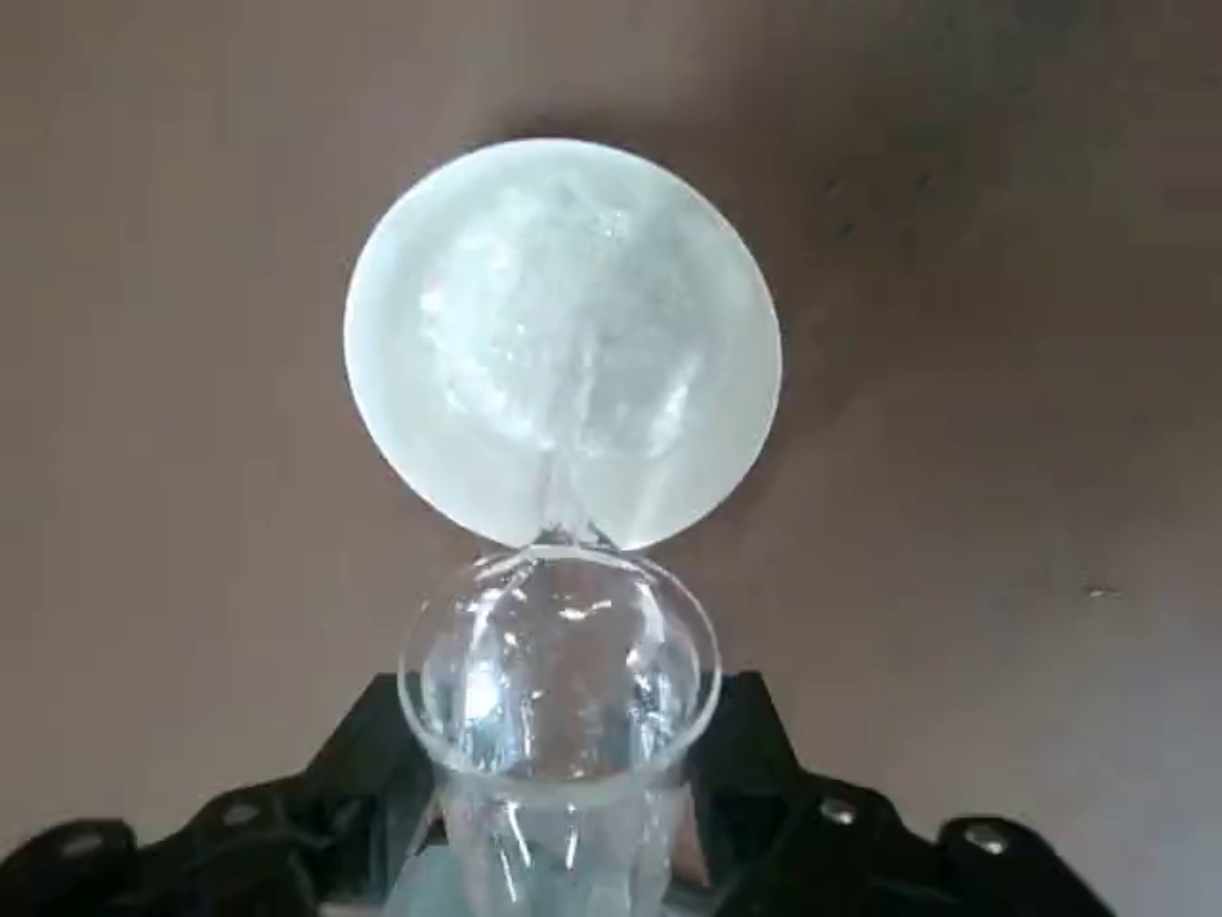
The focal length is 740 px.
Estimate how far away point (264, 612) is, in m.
0.314
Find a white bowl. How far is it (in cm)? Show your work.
Location: (554, 300)
Endpoints: (344, 335), (779, 349)
Apparent size = √((779 - 344)² + (349 - 335)²) = 435 px
Actual size ≈ 11.6 cm
Depth = focal length · actual size / apparent size = 740 · 11.6 / 435 = 19.7 cm
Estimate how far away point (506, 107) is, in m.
0.211
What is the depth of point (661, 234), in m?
0.188
